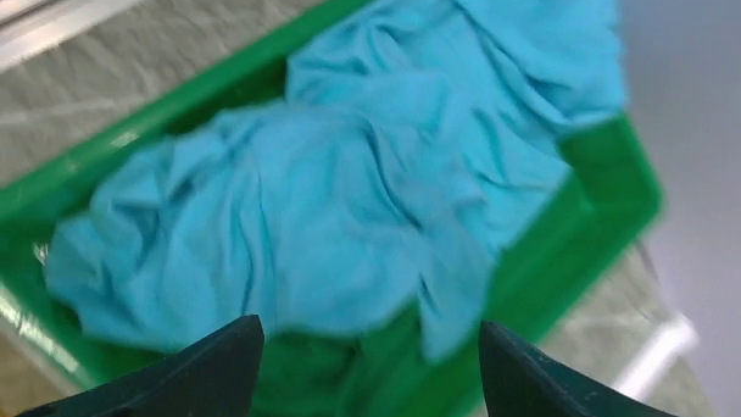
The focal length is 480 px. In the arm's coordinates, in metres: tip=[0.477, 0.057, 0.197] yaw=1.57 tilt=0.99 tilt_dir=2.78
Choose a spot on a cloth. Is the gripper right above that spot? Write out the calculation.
Cloth: pixel (339, 205)
Going straight down, the gripper lands at: (283, 309)
Error right in the picture ≈ 0.026 m
Error up in the picture ≈ 0.053 m
Picture right, in the arm's axes = (cos(yaw), sin(yaw)) = (cos(1.57), sin(1.57)) = (0.001, 1.000)
Picture up, in the arm's axes = (-sin(yaw), cos(yaw)) = (-1.000, 0.001)
Move = error right × picture right + error up × picture up = 0.026 × (0.001, 1.000) + 0.053 × (-1.000, 0.001) = (-0.053, 0.026) m
Target = tip + move = (0.477, 0.057) + (-0.053, 0.026) = (0.424, 0.083) m
Length of the move = √((-0.053)² + 0.026²) = 0.059 m
Lined up (within 0.02 m)? 0.059 ≥ 0.02, so no
